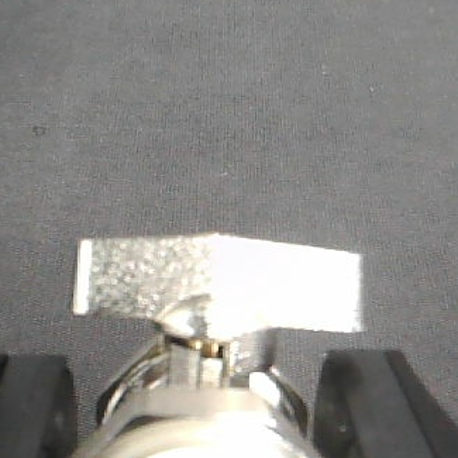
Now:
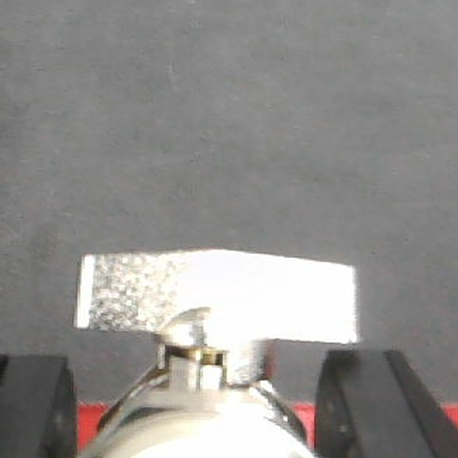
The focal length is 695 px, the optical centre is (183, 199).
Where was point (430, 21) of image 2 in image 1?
[429, 57]
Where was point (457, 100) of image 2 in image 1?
out of view
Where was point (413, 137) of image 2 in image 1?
[414, 188]
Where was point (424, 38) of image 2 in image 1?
[423, 76]
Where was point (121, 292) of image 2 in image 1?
moved
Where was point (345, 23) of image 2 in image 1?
[339, 59]
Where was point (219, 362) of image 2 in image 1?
moved
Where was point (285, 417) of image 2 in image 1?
on the gripper
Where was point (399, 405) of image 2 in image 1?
on the gripper
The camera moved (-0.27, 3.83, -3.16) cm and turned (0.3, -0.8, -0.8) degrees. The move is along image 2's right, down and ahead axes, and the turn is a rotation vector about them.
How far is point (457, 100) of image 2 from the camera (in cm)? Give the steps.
In image 1: out of view, so can't triangulate
Depth by eye ≈ 48.4 cm
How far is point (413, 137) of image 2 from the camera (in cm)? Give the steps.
In image 1: (414, 188)
Lens distortion: small
With the camera's turn undone = (414, 188) rotated by (-0.3, 0.8, 0.8) degrees = (425, 195)
Shift in y = 195 - 137 = 58 px
Pixels from centre = 195 - 199 = -4 px
Depth = (focal length × move down - pixels from centre × move ahead) / shift = (695 × 3.83 - (-4) × (-3.16)) / 58 = (2661.85 - 12.64) / 58 = 2649.21 / 58 = 45.7 cm
